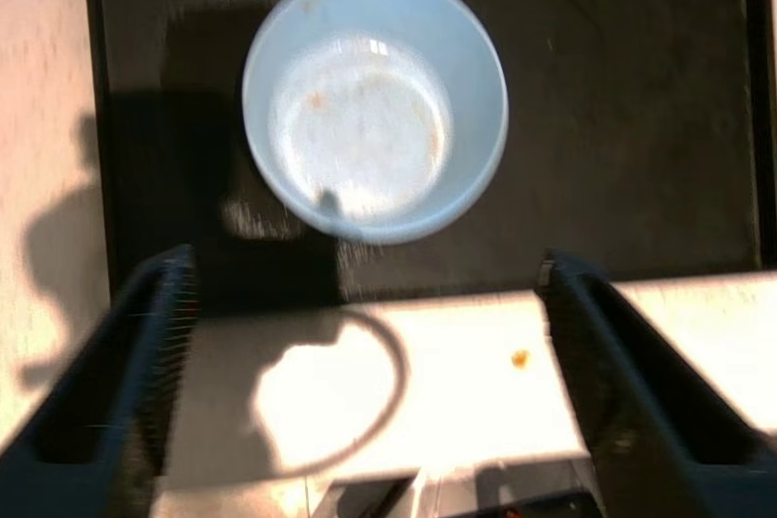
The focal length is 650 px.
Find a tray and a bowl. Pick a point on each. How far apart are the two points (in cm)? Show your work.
Tray: pixel (624, 17), depth: about 36.1 cm
Bowl: pixel (373, 75), depth: about 33.7 cm
Gap across the image: about 14.8 cm
Depth gap = 36.1 - 33.7 = 2.4 cm
Straight-line distance = sqrt(gap across the image^2 + depth gap^2) = sqrt(14.8^2 + 2.4^2) = 15.0 cm
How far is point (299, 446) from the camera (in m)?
0.351
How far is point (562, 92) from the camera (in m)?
0.358
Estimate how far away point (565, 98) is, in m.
0.359
